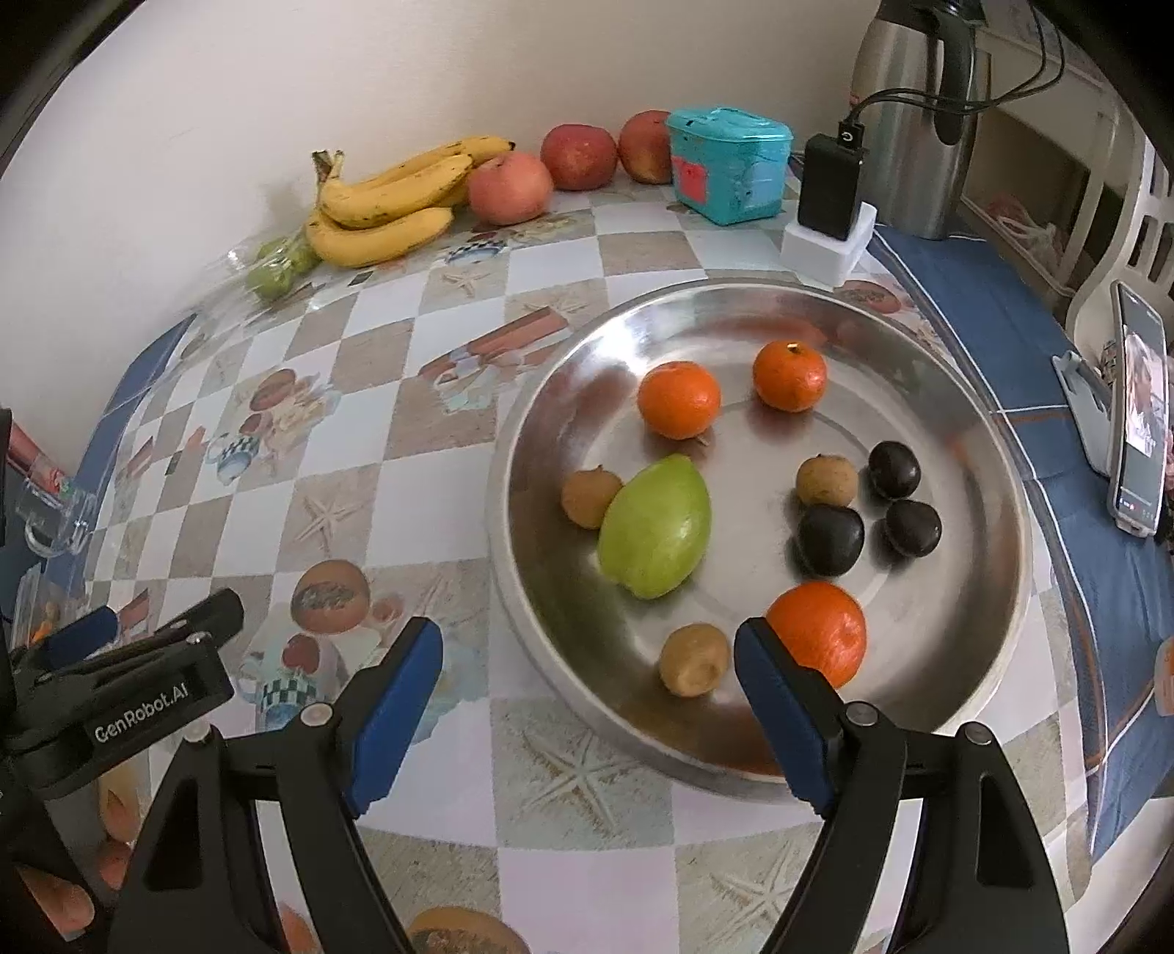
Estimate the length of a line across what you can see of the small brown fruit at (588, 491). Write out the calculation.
Actual size ~ 2.5 cm
Edge pixels: (571, 522), (602, 468)
Size in the image = sqrt((602 - 571)**2 + (522 - 468)**2) = 62 px
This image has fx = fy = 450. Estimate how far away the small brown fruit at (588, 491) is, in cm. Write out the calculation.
Distance from the camera = focal length * actual size / size in the image = 450 * 2.5 / 62 = 18.1 cm
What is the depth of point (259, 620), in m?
0.19
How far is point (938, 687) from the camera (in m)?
0.12
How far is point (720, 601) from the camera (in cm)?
16.7
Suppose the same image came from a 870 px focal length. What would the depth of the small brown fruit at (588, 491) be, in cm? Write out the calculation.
Distance from the camera = focal length * actual size / size in the image = 870 * 2.5 / 62 = 35.1 cm
